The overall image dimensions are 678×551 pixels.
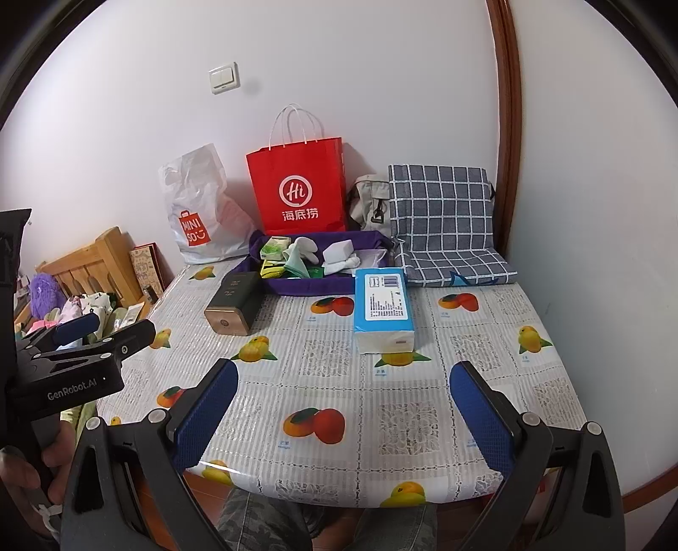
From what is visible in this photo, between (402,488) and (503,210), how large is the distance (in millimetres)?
780

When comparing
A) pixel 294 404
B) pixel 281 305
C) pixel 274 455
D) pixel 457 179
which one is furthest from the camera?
pixel 457 179

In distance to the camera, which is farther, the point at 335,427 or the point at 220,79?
the point at 220,79

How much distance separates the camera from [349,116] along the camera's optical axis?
0.601 meters

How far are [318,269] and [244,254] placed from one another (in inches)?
9.87

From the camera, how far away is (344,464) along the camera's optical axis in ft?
0.885

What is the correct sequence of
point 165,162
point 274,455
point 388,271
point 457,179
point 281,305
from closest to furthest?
point 274,455 → point 388,271 → point 281,305 → point 457,179 → point 165,162

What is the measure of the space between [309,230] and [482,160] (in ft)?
1.835

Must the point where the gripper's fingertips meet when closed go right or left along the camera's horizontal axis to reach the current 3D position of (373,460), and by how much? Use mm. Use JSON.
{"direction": "right", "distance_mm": 35}

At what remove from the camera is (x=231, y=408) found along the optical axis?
0.338 metres

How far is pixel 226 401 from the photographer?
94mm

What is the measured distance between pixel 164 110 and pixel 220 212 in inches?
18.71

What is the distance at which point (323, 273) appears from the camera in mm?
581

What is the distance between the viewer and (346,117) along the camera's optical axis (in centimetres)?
60.1

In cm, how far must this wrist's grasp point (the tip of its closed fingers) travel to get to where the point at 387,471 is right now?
23.0

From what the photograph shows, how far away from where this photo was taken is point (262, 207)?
655 mm

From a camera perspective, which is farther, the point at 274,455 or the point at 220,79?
the point at 220,79

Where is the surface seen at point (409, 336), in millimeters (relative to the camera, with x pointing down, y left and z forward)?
(71, -96, 376)

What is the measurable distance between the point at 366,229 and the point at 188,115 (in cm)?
67.1

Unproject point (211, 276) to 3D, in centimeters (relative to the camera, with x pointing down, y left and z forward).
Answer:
(-3.2, 35.4, 63.3)

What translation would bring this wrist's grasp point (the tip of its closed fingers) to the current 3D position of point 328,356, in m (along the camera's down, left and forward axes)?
(0.073, 0.026, 0.281)

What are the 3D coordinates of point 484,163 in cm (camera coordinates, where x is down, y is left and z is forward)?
(-37.6, -42.3, 64.6)

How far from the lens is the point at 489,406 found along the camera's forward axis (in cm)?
7.5

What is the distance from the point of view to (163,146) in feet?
2.048

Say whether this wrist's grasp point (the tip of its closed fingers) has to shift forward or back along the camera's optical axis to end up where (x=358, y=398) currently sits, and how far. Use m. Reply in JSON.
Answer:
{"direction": "forward", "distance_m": 0.216}

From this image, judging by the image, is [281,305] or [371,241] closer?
[281,305]

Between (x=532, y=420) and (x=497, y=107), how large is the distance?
835 millimetres
